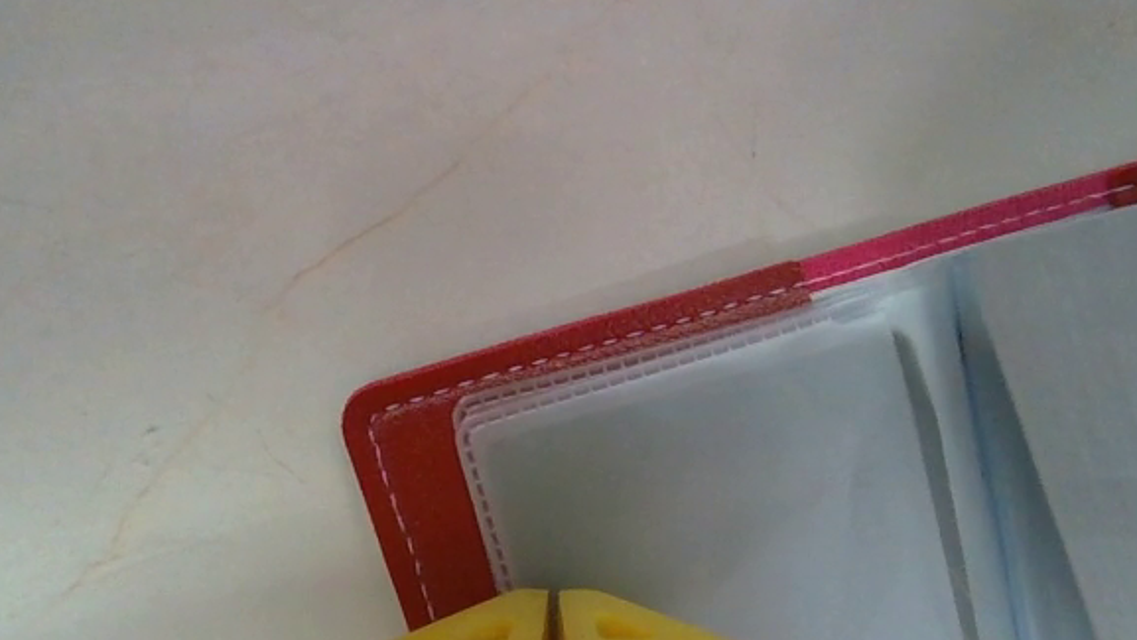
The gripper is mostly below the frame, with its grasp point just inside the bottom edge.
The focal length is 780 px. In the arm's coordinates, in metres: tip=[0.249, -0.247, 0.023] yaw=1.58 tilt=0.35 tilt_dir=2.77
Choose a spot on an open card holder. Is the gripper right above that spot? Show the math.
Open card holder: pixel (698, 479)
Where the gripper would land: (548, 607)
Error right in the image ≈ 0.019 m
Error up in the image ≈ 0.016 m
Image right, in the arm's axes = (cos(yaw), sin(yaw)) = (cos(1.58), sin(1.58)) = (-0.009, 1.000)
Image up, in the arm's axes = (-sin(yaw), cos(yaw)) = (-1.000, -0.009)
Move = error right × image right + error up × image up = 0.019 × (-0.009, 1.000) + 0.016 × (-1.000, -0.009) = (-0.016, 0.019) m
Target = tip + move = (0.249, -0.247) + (-0.016, 0.019) = (0.233, -0.228) m
Length of the move = √((-0.016)² + 0.019²) = 0.025 m
Lined up (within 0.02 m)? 0.025 ≥ 0.02, so no
